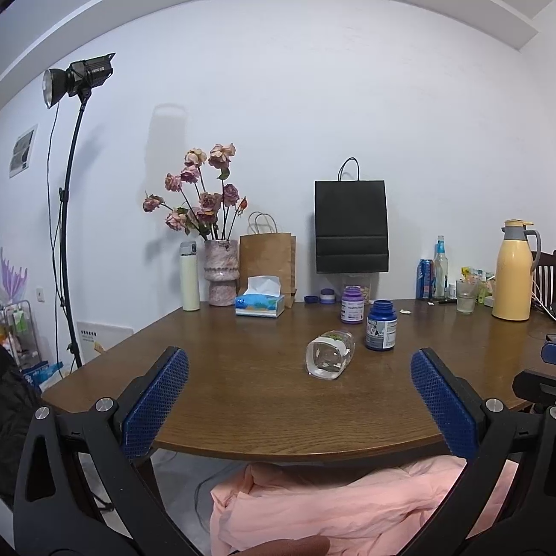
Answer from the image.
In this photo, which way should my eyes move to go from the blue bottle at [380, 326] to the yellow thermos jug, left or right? right
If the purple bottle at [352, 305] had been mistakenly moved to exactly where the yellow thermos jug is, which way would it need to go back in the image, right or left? left
